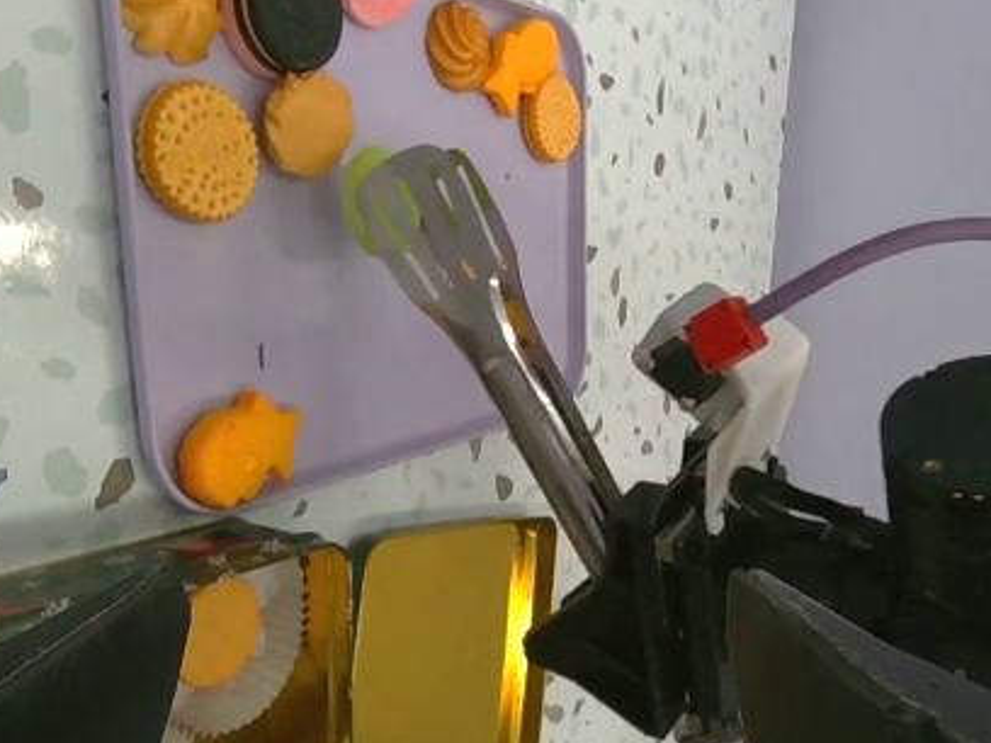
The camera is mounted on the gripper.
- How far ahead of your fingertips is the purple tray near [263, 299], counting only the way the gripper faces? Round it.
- 0.21 m
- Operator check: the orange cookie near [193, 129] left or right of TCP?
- Left
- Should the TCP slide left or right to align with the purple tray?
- Left
